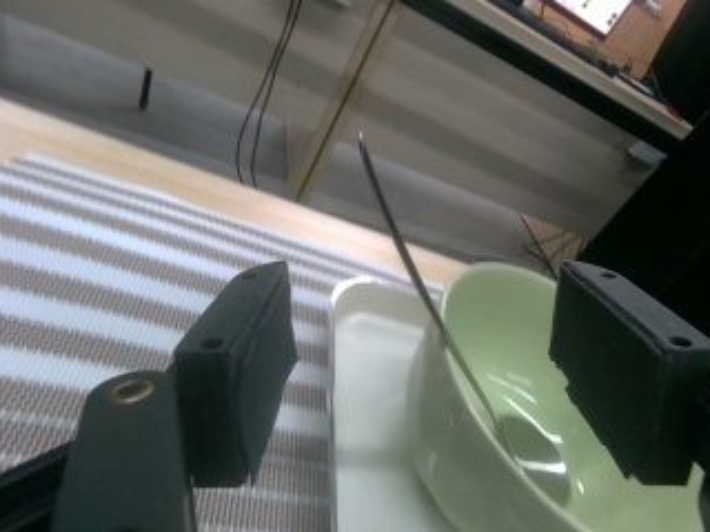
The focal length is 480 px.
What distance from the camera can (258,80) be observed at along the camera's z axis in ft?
4.131

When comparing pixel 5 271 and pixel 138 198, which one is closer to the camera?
pixel 5 271

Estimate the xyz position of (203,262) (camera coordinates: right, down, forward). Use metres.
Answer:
(-0.069, -0.002, 0.225)

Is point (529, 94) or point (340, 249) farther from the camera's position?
point (529, 94)

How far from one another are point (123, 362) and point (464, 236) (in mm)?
1792

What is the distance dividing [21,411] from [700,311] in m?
1.496

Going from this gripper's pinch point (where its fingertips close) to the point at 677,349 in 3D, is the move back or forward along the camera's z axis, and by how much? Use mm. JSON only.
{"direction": "back", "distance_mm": 46}

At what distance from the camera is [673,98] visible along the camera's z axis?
5.571 feet

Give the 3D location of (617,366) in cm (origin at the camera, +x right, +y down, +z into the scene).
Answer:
(4.4, 1.7, 7.9)

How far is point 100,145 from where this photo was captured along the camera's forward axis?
0.956ft

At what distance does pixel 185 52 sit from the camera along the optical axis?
119.9 cm

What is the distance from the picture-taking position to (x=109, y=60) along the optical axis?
1.623m

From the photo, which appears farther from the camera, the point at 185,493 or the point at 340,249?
the point at 340,249

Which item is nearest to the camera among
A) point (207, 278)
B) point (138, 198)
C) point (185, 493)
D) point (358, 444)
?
point (185, 493)

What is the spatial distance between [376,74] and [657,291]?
0.965 metres

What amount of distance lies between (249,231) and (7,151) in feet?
0.415

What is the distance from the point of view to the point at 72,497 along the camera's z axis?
49 mm

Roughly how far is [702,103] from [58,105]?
202.6 cm

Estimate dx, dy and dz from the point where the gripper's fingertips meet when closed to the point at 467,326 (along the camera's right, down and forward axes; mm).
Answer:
(33, 19, 92)

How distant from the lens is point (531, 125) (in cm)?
141.7

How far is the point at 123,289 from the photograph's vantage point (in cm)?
19.7

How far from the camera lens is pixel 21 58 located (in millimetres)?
1440

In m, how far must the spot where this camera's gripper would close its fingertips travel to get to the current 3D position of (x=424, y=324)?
0.150

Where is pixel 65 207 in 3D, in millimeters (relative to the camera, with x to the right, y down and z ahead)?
(-126, -26, 215)

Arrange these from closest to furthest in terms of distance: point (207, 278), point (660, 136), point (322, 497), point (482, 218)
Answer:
point (322, 497) < point (207, 278) < point (660, 136) < point (482, 218)

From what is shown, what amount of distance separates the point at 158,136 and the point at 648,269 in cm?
144.4

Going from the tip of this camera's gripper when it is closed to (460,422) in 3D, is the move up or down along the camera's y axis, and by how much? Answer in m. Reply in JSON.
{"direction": "down", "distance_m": 0.039}
